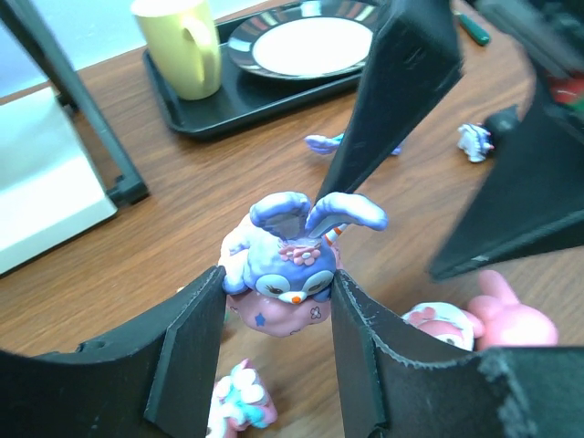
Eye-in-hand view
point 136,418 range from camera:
6.3 cm
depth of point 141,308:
26.1 cm
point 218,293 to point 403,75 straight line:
9.5 cm
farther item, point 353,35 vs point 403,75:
point 353,35
